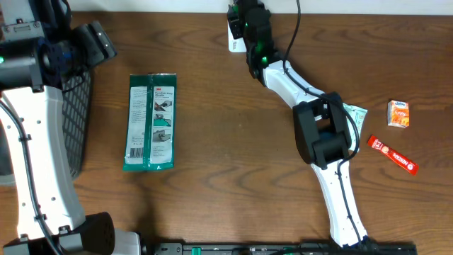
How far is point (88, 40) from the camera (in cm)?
54.7
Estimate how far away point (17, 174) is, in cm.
38.0
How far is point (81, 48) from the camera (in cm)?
53.4
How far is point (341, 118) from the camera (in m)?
0.62
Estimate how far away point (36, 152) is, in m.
0.38
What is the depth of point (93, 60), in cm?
55.7
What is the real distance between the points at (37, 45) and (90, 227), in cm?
23.2
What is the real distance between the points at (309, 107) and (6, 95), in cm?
47.3
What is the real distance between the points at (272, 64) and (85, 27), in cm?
40.5
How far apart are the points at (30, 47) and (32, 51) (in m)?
0.006
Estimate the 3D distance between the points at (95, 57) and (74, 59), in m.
0.05
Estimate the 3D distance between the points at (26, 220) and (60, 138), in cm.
10.5
